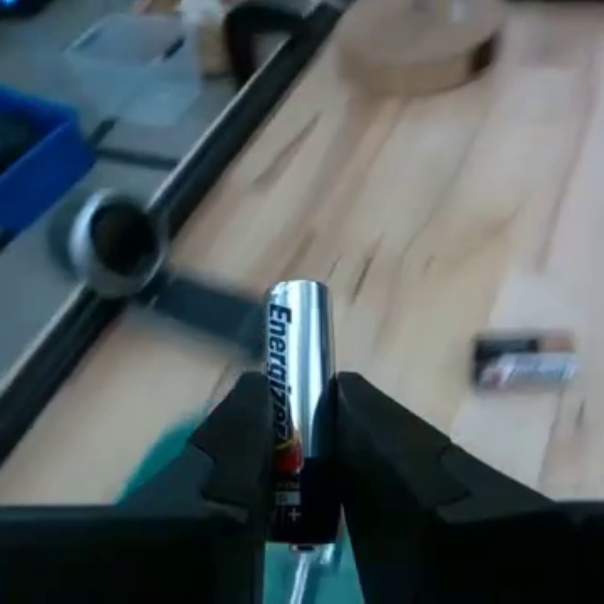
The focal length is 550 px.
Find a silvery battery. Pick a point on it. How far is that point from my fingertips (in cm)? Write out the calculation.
Where the fingertips would meet: pixel (304, 403), depth ≈ 11.0 cm
Silvery battery: pixel (299, 358), depth ≈ 9.4 cm
Forward = object depth - fingertip depth = 9.4 - 11.0 = -1.6 cm
Right of the fingertips ≈ -0.2 cm
Down from the fingertips ≈ -1.0 cm
Distance = √(forward² + right² + down²) = √((-1.6)² + (-0.2)² + (-1.0)²) = 1.9 cm
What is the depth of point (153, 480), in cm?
6.5
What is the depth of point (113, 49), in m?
2.227
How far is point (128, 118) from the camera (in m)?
2.219
